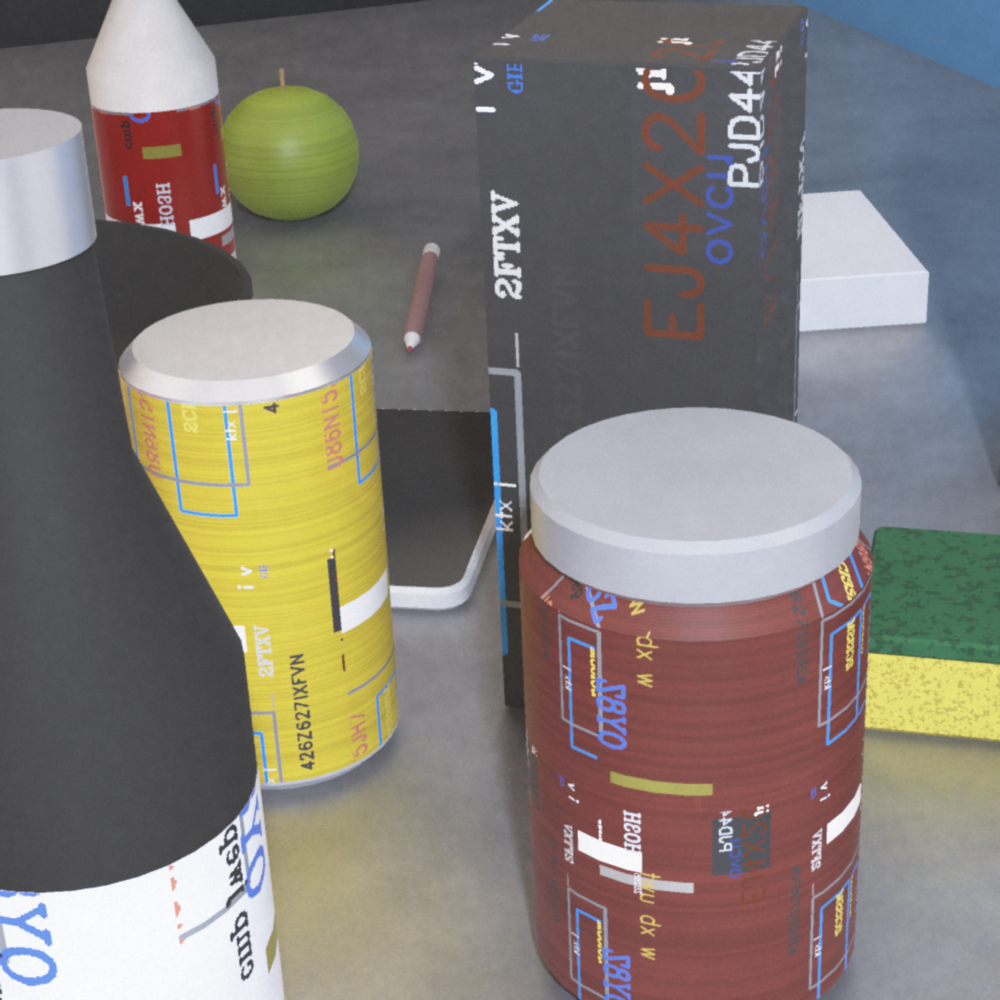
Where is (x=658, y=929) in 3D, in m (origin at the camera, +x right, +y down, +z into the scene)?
(0.035, 0.094, 0.429)

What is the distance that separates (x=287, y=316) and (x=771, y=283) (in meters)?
0.129

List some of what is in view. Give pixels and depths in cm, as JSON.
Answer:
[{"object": "can", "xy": [279, 514], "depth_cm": 50.2}]

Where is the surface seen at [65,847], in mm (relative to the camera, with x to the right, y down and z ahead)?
(-69, 55, 313)

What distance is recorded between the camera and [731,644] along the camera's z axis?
1.298 ft

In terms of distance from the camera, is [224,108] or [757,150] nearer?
[757,150]

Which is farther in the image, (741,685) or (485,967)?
(485,967)

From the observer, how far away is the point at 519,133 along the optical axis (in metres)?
0.497

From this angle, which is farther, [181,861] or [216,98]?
[216,98]

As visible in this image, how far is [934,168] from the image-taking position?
1.032 meters

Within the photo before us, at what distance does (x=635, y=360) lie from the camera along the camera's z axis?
1.688 feet

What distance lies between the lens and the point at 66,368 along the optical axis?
0.975 feet

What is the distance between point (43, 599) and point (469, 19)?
115.0 cm

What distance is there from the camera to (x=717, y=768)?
409 mm

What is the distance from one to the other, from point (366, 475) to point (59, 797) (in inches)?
8.62

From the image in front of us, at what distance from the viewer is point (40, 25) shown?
1378 millimetres

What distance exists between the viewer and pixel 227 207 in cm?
90.0

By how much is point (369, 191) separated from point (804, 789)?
0.672m
